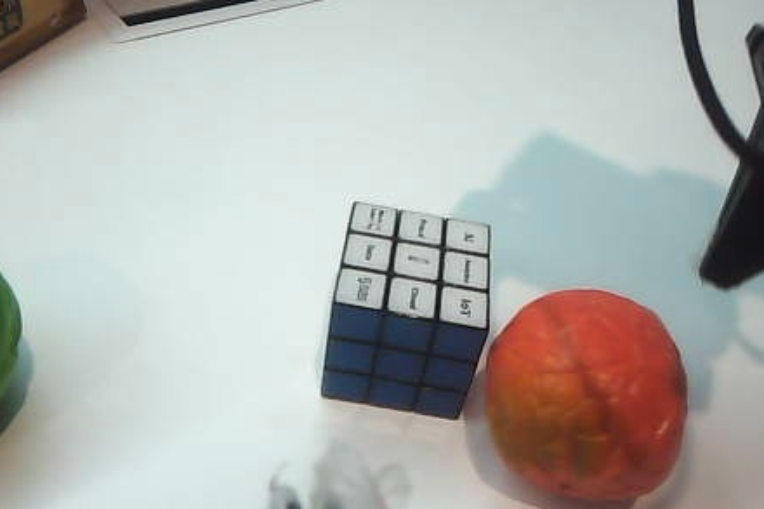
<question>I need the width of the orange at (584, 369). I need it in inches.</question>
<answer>2.6 inches</answer>
